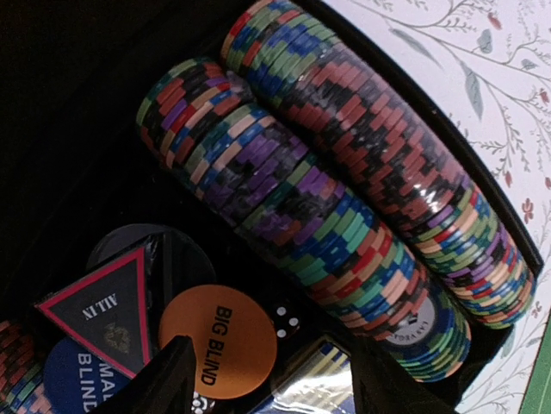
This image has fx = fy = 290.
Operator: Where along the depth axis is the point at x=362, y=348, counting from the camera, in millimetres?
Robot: 88 mm
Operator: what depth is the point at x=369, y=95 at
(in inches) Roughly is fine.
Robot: 4 in
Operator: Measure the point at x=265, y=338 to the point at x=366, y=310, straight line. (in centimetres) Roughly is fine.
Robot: 4 cm
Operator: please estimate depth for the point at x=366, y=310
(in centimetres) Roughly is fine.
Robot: 9 cm
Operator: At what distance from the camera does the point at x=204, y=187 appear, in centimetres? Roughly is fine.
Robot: 9 cm
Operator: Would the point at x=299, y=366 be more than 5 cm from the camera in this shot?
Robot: yep
